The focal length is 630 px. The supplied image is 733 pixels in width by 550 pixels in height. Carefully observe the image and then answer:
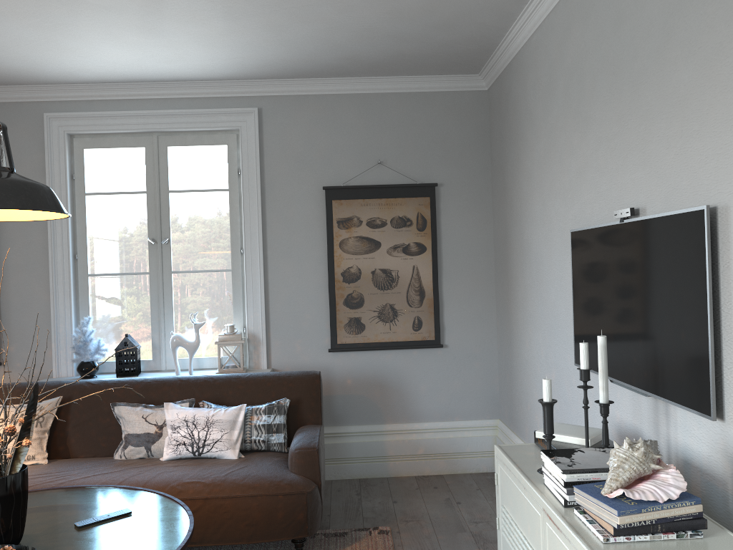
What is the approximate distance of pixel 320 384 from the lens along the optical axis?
12.5 ft

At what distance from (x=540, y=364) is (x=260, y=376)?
1.62 m

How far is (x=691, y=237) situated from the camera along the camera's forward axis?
1861mm

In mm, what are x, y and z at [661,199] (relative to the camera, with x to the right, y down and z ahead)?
(977, -237, 2106)

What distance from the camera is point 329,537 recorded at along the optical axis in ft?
11.1

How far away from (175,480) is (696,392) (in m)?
2.38

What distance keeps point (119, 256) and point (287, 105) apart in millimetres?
1555

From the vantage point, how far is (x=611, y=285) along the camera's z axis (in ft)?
7.96

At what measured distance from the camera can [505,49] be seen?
377 cm

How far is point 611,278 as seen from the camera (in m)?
2.42

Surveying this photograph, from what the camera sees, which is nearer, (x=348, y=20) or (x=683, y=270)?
(x=683, y=270)

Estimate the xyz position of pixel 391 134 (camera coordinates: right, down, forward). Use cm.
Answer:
(18, -94, 440)

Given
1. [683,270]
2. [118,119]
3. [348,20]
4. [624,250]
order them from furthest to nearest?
1. [118,119]
2. [348,20]
3. [624,250]
4. [683,270]

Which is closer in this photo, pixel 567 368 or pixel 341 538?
pixel 567 368

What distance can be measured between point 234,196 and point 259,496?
2.13m

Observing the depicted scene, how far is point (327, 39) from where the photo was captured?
3586 millimetres

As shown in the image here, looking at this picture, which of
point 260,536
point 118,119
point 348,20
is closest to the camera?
point 260,536

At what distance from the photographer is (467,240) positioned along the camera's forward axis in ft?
14.5

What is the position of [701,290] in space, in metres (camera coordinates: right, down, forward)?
(0.96, 0.06, 1.82)

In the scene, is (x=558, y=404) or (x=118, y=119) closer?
(x=558, y=404)

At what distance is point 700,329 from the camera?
1833mm

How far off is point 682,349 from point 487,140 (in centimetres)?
275

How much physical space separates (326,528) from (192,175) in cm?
247
